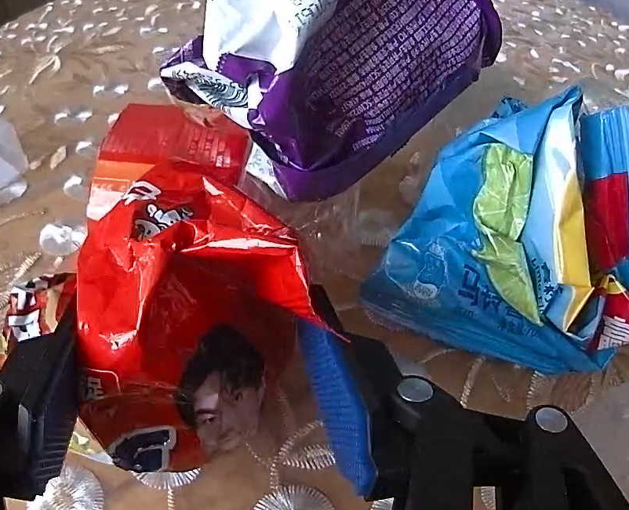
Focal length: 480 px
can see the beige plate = 0
crumpled red snack bag pixel = (186, 286)
pixel of the blue snack bag = (515, 231)
